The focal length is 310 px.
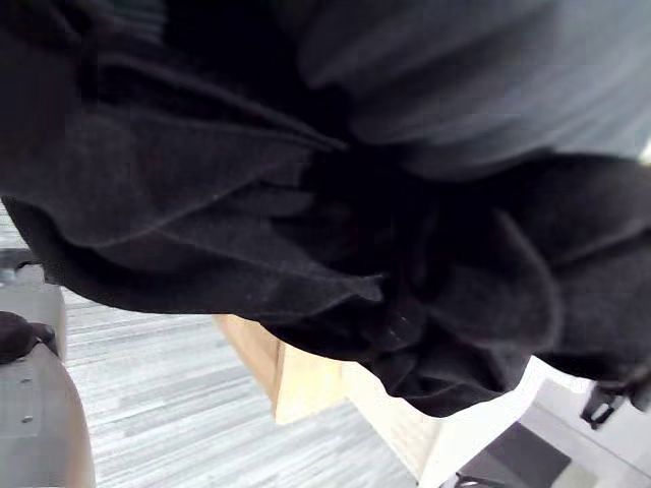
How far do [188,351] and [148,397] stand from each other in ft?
0.463

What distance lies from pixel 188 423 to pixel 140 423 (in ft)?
0.375

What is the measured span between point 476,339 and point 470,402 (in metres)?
0.050

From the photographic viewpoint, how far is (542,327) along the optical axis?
0.063m

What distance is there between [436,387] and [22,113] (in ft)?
0.397

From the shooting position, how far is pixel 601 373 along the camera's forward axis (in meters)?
0.065

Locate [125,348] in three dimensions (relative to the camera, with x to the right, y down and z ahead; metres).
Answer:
(-0.461, 0.213, 0.687)

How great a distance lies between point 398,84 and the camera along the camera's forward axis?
0.049 metres

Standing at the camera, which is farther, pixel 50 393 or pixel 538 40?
pixel 50 393

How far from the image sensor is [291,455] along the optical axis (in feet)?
3.472

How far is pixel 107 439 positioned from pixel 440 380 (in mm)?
946

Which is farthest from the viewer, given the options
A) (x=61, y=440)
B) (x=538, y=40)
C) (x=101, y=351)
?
(x=101, y=351)

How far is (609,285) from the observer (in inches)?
2.25

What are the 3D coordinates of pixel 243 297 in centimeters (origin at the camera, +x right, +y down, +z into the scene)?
(-2.3, 1.2, 8.1)

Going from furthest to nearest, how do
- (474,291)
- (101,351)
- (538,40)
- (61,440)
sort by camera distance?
1. (101,351)
2. (61,440)
3. (474,291)
4. (538,40)

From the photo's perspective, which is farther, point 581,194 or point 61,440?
point 61,440

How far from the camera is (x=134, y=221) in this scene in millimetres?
61

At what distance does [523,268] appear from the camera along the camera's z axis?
0.061 meters

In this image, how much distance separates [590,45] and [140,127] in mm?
72

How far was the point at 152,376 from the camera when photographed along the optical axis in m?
0.738

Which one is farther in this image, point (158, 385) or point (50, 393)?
point (158, 385)

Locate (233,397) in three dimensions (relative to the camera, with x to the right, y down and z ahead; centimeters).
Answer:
(-27.8, 40.5, 86.3)

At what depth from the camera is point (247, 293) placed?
0.080 meters
